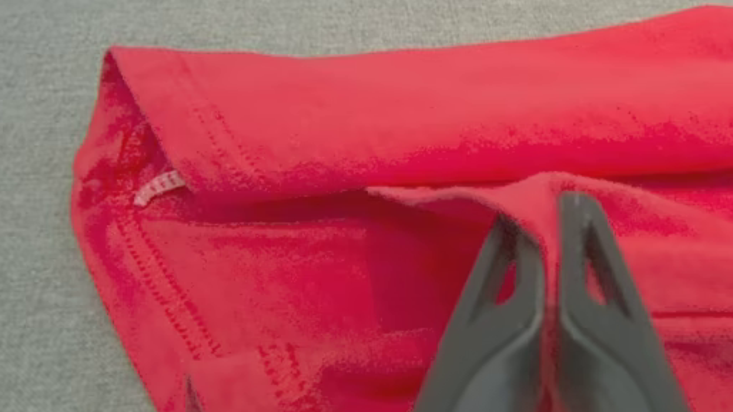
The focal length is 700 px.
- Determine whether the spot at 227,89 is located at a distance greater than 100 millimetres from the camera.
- yes
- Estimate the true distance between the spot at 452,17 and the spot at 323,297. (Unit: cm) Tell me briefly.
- Straight-line distance, the spot at 452,17 to the spot at 323,297: 14.0 centimetres.
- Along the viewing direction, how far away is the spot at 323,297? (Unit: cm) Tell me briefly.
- From the viewpoint of this photo, the spot at 323,297 is 18.9 centimetres away.
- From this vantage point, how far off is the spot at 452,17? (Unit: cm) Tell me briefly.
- The spot at 452,17 is at a depth of 27.7 centimetres.
